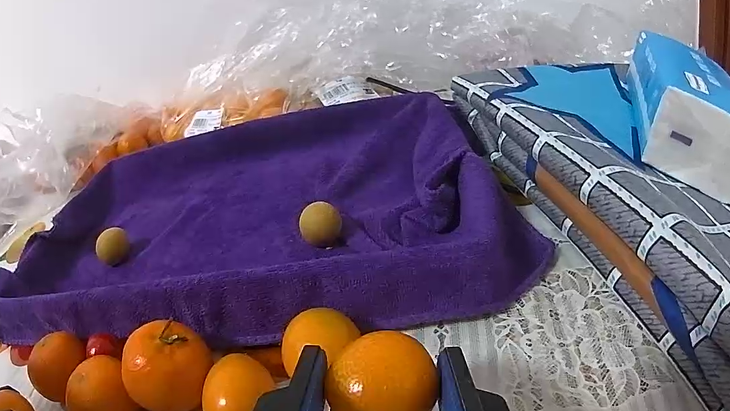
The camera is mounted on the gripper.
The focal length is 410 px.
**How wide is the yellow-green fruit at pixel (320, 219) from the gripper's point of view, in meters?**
Roughly 0.024 meters.

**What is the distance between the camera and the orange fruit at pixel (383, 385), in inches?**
I'd say 4.1 inches.

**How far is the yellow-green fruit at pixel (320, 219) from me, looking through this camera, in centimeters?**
Around 22.1 centimeters.

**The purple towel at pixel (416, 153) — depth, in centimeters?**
Depth: 27.9 centimeters.

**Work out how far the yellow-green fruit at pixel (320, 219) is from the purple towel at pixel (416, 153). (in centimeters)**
Close to 9.6 centimeters.

